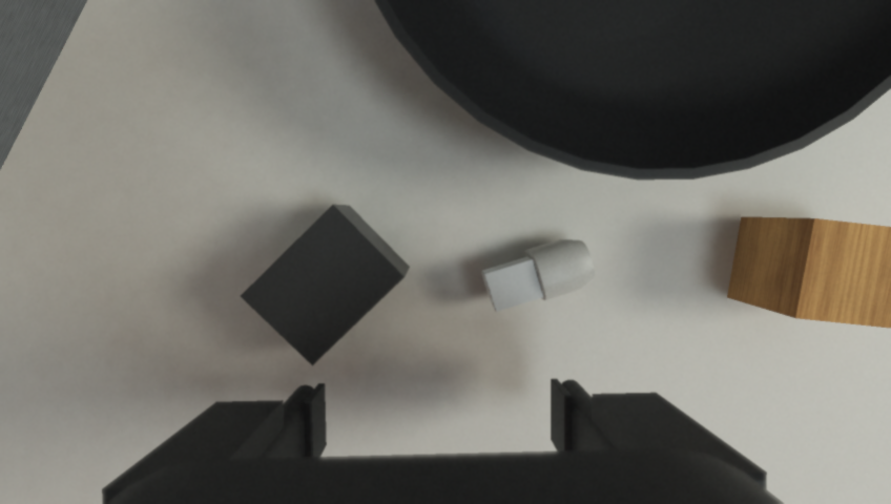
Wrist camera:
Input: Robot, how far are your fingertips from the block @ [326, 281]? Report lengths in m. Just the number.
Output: 0.059
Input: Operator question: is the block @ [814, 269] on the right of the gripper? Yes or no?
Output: yes
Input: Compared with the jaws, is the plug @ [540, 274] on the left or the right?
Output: right
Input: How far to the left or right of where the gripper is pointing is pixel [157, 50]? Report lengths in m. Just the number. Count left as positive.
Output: 0.104
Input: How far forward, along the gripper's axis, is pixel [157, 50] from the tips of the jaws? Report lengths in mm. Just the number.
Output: 18
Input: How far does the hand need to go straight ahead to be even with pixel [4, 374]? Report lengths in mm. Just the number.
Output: 25
